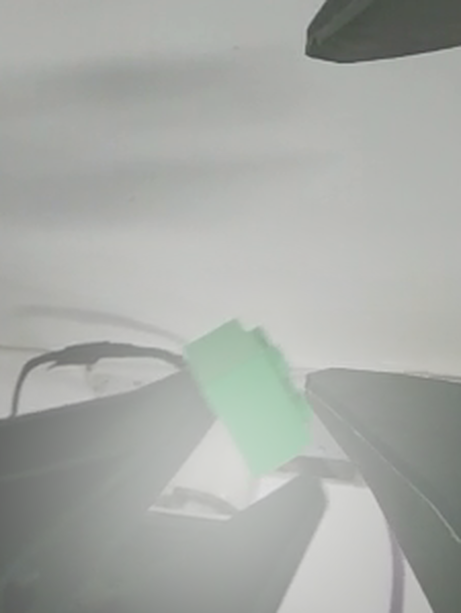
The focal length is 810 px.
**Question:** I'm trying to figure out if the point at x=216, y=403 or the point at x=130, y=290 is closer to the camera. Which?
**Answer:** point at x=216, y=403

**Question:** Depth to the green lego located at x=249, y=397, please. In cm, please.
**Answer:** 21.8

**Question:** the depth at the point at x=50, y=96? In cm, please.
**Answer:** 40.1

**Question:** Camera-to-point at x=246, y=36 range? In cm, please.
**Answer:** 34.4

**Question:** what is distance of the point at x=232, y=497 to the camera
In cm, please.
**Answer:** 50.7

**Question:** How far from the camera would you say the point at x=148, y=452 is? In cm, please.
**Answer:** 21.2

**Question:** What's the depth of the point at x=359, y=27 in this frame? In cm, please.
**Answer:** 11.8

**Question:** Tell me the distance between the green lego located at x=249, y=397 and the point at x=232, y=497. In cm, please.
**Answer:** 30.3

